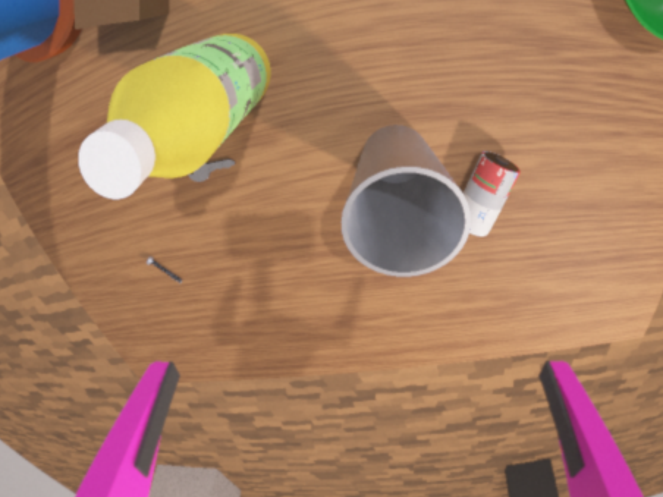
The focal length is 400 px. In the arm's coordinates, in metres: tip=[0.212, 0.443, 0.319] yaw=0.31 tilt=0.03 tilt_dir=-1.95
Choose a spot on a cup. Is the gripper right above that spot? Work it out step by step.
Cup: pixel (404, 205)
Where the gripper would land: (364, 104)
Error right in the picture ~ 0.030 m
Error up in the picture ~ -0.067 m
Picture right, in the arm's axes = (cos(yaw), sin(yaw)) = (cos(0.31), sin(0.31)) = (0.952, 0.305)
Picture up, in the arm's axes = (-sin(yaw), cos(yaw)) = (-0.305, 0.952)
Move = error right * picture right + error up * picture up = 0.030 * (0.952, 0.305) + (-0.067) * (-0.305, 0.952) = (0.049, -0.055) m
New position = tip + move = (0.212, 0.443) + (0.049, -0.055) = (0.261, 0.388) m
Distance to move = sqrt(0.049**2 + (-0.055)**2) = 0.074 m
Lined up (within 0.02 m)? 0.074 >= 0.02, so no
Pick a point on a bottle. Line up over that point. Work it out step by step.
Bottle: pixel (175, 113)
Where the gripper would land: (364, 104)
Error right in the picture ~ -0.080 m
Error up in the picture ~ 0.038 m (measured parallel to the ground, though from here the point appears below the landing spot)
Picture right, in the arm's axes = (cos(yaw), sin(yaw)) = (cos(0.31), sin(0.31)) = (0.952, 0.305)
Picture up, in the arm's axes = (-sin(yaw), cos(yaw)) = (-0.305, 0.952)
Move = error right * picture right + error up * picture up = -0.080 * (0.952, 0.305) + 0.038 * (-0.305, 0.952) = (-0.088, 0.012) m
New position = tip + move = (0.212, 0.443) + (-0.088, 0.012) = (0.124, 0.455) m
Distance to move = sqrt((-0.088)**2 + 0.012**2) = 0.089 m
Lined up before the move (within 0.02 m)? 0.089 >= 0.02, so no
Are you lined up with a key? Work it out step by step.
Key: pixel (209, 169)
Where the gripper would land: (364, 104)
Error right in the picture ~ -0.128 m
Error up in the picture ~ -0.048 m
Picture right, in the arm's axes = (cos(yaw), sin(yaw)) = (cos(0.31), sin(0.31)) = (0.952, 0.305)
Picture up, in the arm's axes = (-sin(yaw), cos(yaw)) = (-0.305, 0.952)
Move = error right * picture right + error up * picture up = -0.128 * (0.952, 0.305) + (-0.048) * (-0.305, 0.952) = (-0.107, -0.085) m
New position = tip + move = (0.212, 0.443) + (-0.107, -0.085) = (0.105, 0.358) m
Distance to move = sqrt((-0.107)**2 + (-0.085)**2) = 0.137 m
Lined up (within 0.02 m)? 0.137 >= 0.02, so no
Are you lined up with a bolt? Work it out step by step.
Bolt: pixel (165, 270)
Where the gripper would land: (364, 104)
Error right in the picture ~ -0.201 m
Error up in the picture ~ -0.153 m
Picture right, in the arm's axes = (cos(yaw), sin(yaw)) = (cos(0.31), sin(0.31)) = (0.952, 0.305)
Picture up, in the arm's axes = (-sin(yaw), cos(yaw)) = (-0.305, 0.952)
Move = error right * picture right + error up * picture up = -0.201 * (0.952, 0.305) + (-0.153) * (-0.305, 0.952) = (-0.145, -0.207) m
New position = tip + move = (0.212, 0.443) + (-0.145, -0.207) = (0.067, 0.236) m
Distance to move = sqrt((-0.145)**2 + (-0.207)**2) = 0.253 m
Lined up (within 0.02 m)? 0.253 >= 0.02, so no
